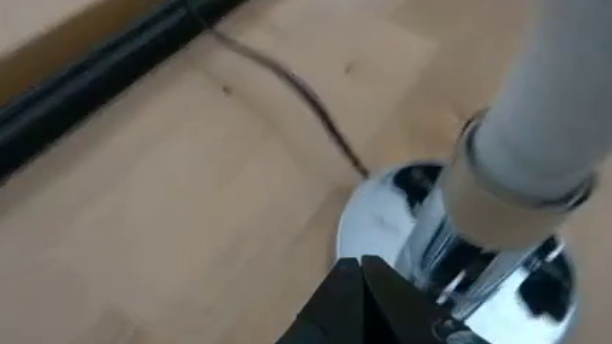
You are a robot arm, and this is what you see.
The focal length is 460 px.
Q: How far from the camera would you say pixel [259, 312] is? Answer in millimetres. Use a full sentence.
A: Pixel [259, 312] sits 189 mm from the camera.
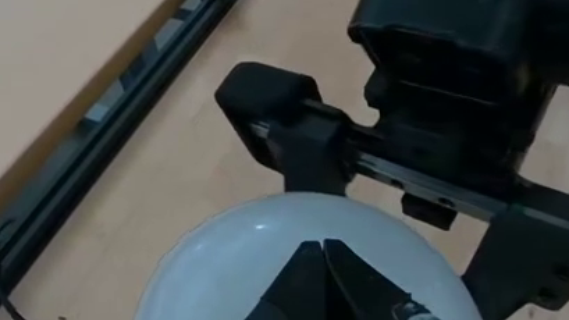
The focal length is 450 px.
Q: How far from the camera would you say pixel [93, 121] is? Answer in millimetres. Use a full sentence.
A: Pixel [93, 121] sits 403 mm from the camera.
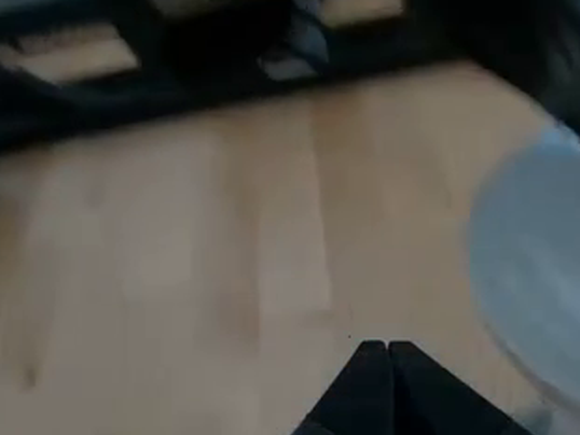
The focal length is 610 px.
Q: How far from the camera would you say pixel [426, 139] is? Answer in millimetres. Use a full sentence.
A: Pixel [426, 139] sits 427 mm from the camera.
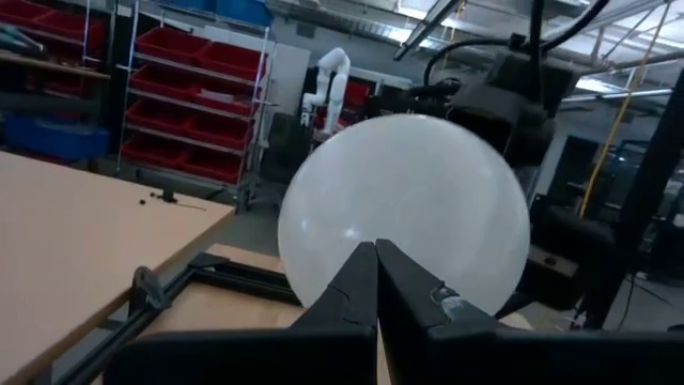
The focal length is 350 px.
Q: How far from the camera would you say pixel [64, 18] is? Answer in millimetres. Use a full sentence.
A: Pixel [64, 18] sits 3682 mm from the camera.
